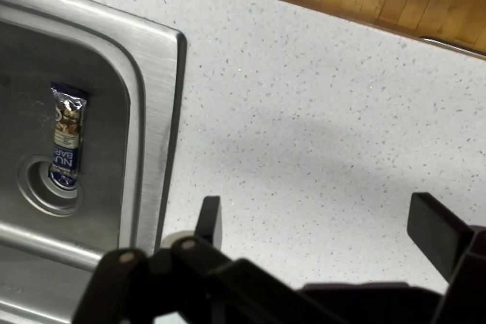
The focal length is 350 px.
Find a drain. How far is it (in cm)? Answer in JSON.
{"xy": [58, 201], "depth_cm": 59.5}
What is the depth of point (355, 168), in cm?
32.3
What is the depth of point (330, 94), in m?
0.29
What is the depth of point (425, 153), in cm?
30.6
